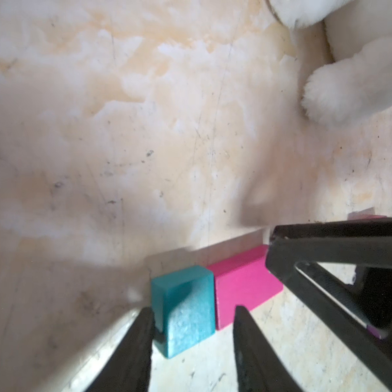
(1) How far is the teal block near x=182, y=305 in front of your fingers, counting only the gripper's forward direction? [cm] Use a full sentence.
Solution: The fingertips would draw level with the teal block near x=182, y=305 after a forward move of 0.7 centimetres.
